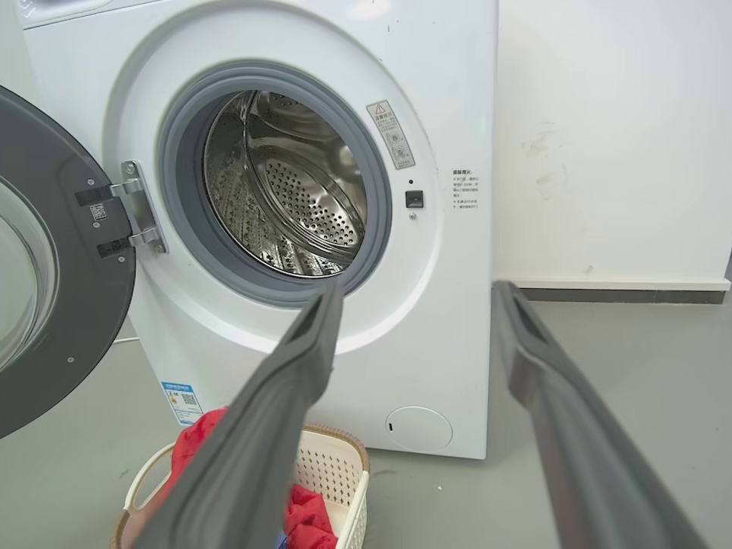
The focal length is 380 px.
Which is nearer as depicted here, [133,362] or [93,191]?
[93,191]

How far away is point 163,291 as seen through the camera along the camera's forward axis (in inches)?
25.42

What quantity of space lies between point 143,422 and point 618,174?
4.155ft

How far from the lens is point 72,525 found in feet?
2.202

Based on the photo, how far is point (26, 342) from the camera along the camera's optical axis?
514 millimetres

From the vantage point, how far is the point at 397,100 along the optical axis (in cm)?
42.3

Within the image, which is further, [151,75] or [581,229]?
[581,229]

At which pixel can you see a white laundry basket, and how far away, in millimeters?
[341,464], 584 millimeters

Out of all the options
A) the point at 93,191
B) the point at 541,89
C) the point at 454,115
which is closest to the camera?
the point at 454,115

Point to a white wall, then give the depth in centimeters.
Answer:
[626,136], 83.8 centimeters

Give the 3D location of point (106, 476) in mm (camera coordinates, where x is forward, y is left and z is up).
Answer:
(757, 493, -385)

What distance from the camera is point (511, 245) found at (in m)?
1.048

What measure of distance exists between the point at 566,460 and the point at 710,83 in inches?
43.39

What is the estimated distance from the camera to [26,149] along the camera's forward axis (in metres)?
0.473

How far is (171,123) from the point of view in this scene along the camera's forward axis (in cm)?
52.8

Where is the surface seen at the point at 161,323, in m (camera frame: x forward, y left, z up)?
(0.677, 0.345, -0.083)

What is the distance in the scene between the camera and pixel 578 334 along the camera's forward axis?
3.021ft

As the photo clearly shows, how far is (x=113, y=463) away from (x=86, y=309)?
41.6cm

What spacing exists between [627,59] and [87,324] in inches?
45.13
